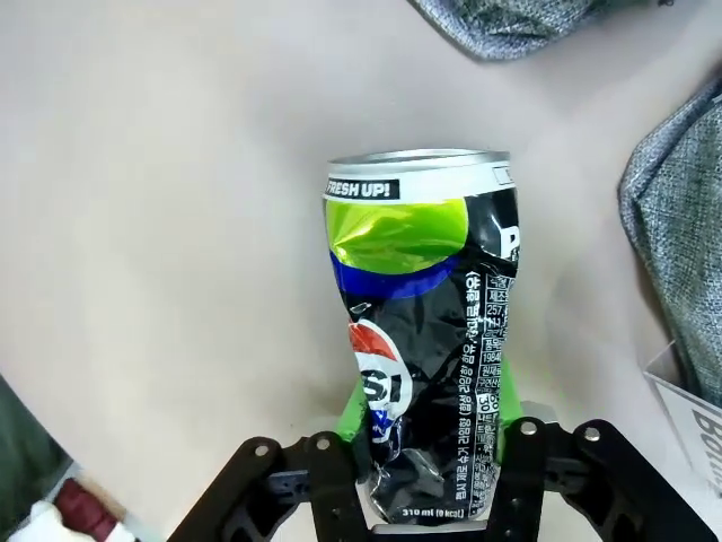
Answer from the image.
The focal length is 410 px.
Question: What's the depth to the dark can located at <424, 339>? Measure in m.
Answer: The dark can located at <424, 339> sits about 0.100 m away.

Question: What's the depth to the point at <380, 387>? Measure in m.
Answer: The point at <380, 387> sits about 0.108 m away.

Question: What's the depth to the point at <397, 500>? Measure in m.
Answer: The point at <397, 500> sits about 0.119 m away.

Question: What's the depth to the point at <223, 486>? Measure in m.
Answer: The point at <223, 486> sits about 0.087 m away.

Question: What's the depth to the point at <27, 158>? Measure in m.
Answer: The point at <27, 158> sits about 0.147 m away.

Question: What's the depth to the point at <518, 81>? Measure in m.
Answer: The point at <518, 81> sits about 0.130 m away.

